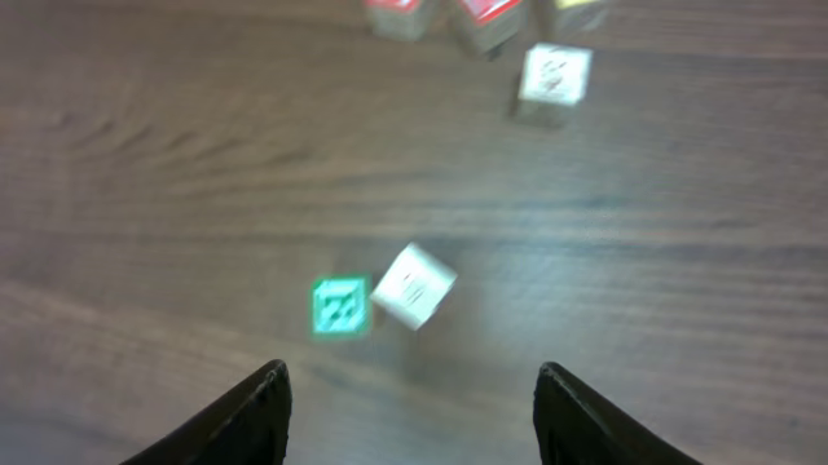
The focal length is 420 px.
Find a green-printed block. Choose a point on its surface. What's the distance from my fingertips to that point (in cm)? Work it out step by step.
Where the fingertips would meet: pixel (409, 384), depth ≈ 9.5 cm
Green-printed block: pixel (340, 304), depth ≈ 21.7 cm
Forward = object depth − fingertip depth = 21.7 − 9.5 = 12.2 cm
Right of the fingertips ≈ -3.6 cm
Down from the fingertips ≈ 0.3 cm
Distance = √(forward² + right² + down²) = √(12.2² + (-3.6)² + 0.3²) = 12.7 cm
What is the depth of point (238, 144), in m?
0.272
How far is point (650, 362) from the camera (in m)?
0.222
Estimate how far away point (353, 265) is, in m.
0.250
